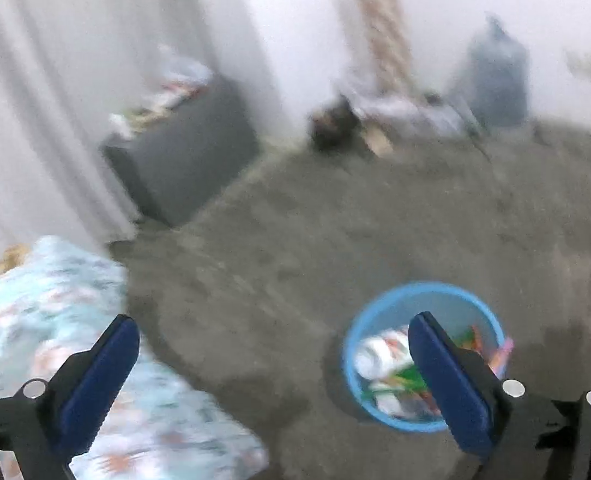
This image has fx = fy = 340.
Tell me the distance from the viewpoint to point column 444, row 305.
Depth: 52.6 cm.

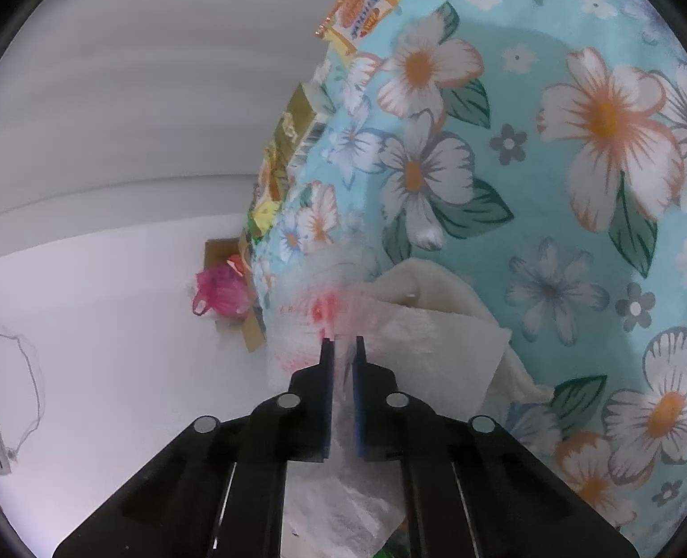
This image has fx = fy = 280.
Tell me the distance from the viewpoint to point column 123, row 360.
Depth: 95.6 cm.

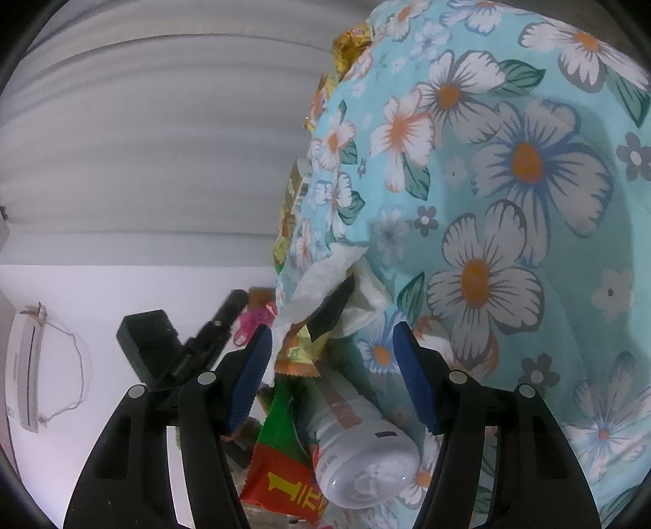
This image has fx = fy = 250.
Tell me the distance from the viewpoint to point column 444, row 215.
Depth: 11.1 cm.

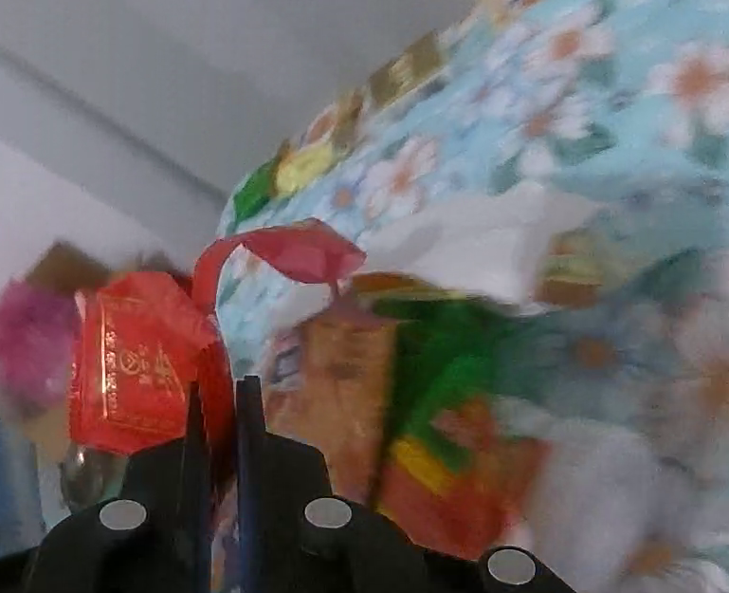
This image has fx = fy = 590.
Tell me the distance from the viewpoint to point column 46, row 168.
Depth: 103.6 cm.

